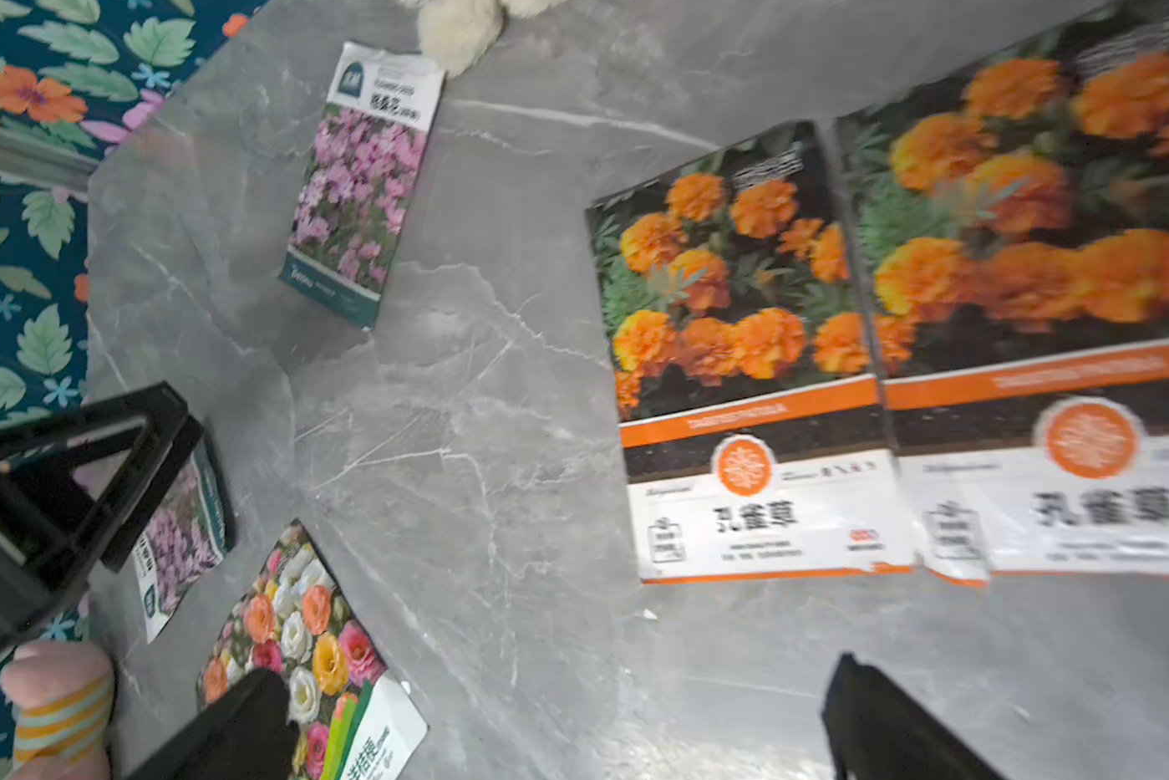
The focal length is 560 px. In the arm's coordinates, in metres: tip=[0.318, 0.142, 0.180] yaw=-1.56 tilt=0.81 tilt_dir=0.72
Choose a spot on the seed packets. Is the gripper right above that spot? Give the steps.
Seed packets: at (744, 339)
Going straight down, the gripper lands at: (775, 554)
Gap right in the picture ≈ -0.009 m
Gap up in the picture ≈ 0.085 m
Picture right, in the arm's axes = (cos(yaw), sin(yaw)) = (cos(-1.56), sin(-1.56)) = (0.011, -1.000)
Picture up, in the arm's axes = (-sin(yaw), cos(yaw)) = (1.000, 0.011)
Move = gap right * picture right + gap up * picture up = -0.009 * (0.011, -1.000) + 0.085 * (1.000, 0.011) = (0.085, 0.010) m
New position = tip + move = (0.318, 0.142) + (0.085, 0.010) = (0.403, 0.152) m
Distance to move = sqrt(0.085^2 + 0.010^2) = 0.086 m
Lined up (within 0.02 m)? 0.086 >= 0.02, so no
